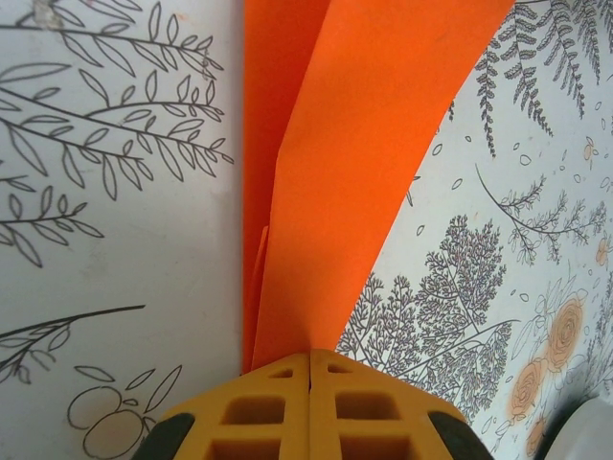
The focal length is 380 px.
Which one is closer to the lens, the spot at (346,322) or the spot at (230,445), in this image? Pretty sure it's the spot at (230,445).
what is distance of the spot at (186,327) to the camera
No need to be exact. That's 0.08 m.
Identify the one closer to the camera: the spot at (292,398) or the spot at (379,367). The spot at (292,398) is closer.
